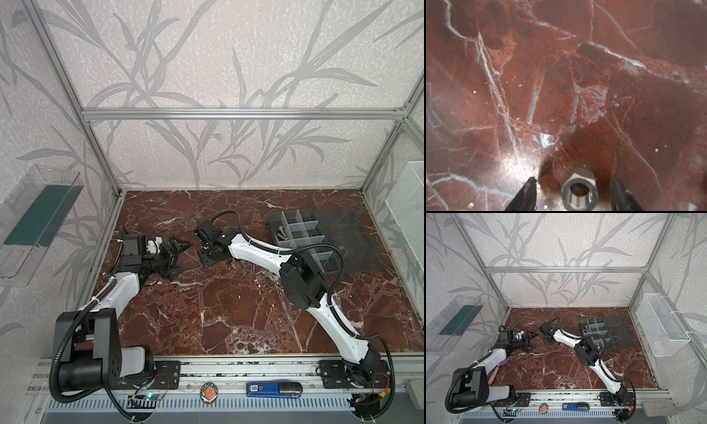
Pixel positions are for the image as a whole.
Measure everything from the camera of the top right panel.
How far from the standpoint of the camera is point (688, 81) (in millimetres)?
87

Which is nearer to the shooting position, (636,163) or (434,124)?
(636,163)

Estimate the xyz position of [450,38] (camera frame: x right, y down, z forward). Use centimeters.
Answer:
(-9.1, -4.9, 11.1)

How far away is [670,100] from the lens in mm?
89

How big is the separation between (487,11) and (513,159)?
4.19 inches

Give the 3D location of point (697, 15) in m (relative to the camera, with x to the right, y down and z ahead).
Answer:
(0.087, -0.055, 0.086)

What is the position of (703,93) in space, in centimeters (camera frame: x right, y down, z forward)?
(9.1, -0.8, 8.6)

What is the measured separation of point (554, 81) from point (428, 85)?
10.3 cm

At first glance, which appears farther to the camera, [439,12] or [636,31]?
[439,12]

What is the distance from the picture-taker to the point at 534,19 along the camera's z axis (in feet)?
0.333

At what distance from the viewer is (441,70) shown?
113mm

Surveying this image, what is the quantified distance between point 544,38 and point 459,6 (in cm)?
7.2

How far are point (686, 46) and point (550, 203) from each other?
0.458 feet

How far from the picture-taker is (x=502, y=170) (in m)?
0.108

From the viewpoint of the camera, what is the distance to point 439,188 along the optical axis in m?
0.116

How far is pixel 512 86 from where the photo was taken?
10.5 cm

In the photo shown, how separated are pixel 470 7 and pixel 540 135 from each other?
0.347 ft

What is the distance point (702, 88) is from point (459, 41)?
17.9cm

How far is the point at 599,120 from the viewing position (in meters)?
0.096

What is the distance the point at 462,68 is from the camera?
110mm
